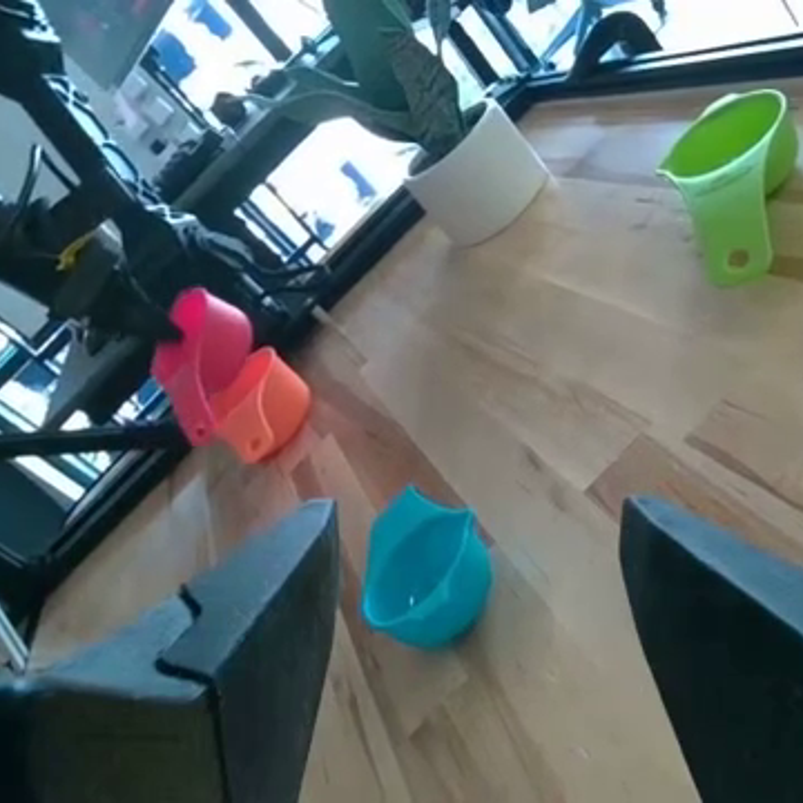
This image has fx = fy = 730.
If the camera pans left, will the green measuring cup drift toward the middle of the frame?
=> no
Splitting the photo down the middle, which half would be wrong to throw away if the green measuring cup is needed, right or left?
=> right
